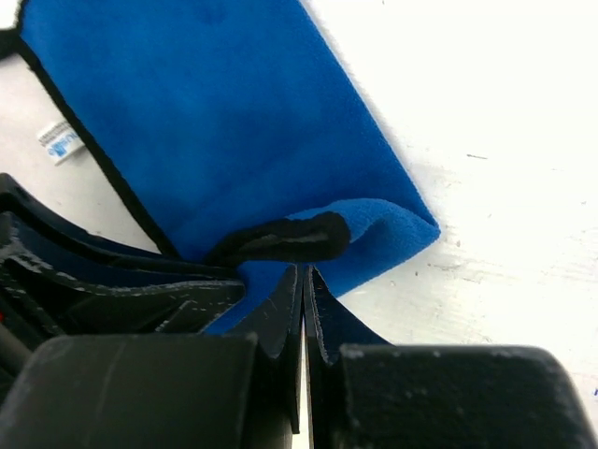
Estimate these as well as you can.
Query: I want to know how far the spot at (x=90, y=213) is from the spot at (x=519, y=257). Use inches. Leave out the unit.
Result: 10.1
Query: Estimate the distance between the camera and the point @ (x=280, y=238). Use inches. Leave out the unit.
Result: 6.8
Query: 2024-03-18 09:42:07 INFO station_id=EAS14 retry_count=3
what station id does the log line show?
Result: the station id in the log line is EAS14.
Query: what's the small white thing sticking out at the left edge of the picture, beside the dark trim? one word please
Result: tag
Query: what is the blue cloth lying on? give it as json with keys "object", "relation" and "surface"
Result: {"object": "blue cloth", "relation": "on", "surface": "white surface"}
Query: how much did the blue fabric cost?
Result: there's no way to tell the price of the blue fabric from this photo.
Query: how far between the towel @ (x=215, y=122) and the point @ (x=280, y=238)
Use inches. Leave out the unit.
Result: 3.0
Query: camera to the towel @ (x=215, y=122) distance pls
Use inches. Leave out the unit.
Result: 7.8
